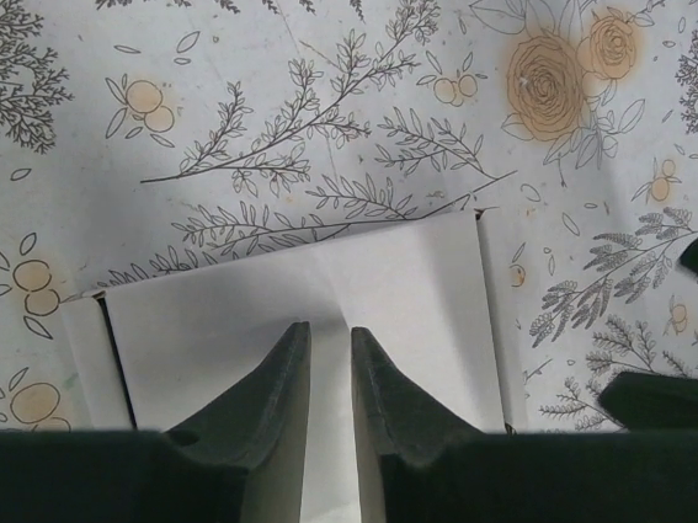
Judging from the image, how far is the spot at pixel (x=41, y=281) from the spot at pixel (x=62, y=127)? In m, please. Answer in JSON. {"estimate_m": 0.044}
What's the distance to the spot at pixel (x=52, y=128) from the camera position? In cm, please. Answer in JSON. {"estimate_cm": 14.8}
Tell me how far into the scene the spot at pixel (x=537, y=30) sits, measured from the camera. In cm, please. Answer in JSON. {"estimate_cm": 21.3}
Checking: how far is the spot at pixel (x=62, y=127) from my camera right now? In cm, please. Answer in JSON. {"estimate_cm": 14.9}
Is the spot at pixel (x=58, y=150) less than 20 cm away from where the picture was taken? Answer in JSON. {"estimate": true}
